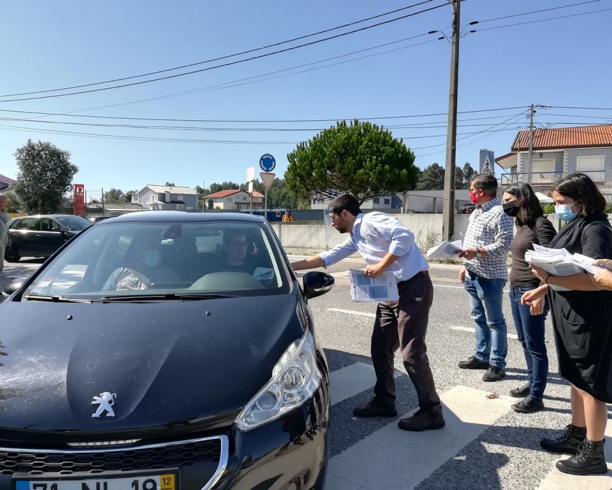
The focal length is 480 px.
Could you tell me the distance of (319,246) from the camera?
67.1 ft

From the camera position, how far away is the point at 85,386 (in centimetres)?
191

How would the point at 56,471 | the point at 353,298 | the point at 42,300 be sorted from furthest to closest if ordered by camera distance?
the point at 353,298, the point at 42,300, the point at 56,471

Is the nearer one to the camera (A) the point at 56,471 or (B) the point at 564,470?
(A) the point at 56,471

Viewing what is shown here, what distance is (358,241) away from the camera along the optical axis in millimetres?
3688

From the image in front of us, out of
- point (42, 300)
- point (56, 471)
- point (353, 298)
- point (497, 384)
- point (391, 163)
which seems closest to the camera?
point (56, 471)

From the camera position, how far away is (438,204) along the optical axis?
55.8m

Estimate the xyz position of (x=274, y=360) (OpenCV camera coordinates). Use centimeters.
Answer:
(-14, 50, 211)

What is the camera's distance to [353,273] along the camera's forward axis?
3525 mm

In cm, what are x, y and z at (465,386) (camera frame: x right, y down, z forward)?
(139, 124, 423)

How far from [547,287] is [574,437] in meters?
0.94

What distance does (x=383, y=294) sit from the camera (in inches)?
132

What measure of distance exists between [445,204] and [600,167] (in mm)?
29863

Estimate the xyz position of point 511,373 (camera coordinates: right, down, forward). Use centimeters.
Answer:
(195, 122, 460)

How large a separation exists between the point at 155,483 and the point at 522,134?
48.2 m

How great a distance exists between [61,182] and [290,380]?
42.8 metres

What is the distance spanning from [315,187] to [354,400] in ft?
120

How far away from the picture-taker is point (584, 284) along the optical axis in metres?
2.57

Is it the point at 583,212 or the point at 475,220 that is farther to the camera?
the point at 475,220

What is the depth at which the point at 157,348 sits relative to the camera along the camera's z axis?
84.1 inches

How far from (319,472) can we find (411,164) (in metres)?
39.2

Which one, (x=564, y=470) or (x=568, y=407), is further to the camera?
(x=568, y=407)

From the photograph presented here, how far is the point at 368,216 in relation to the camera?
354 centimetres
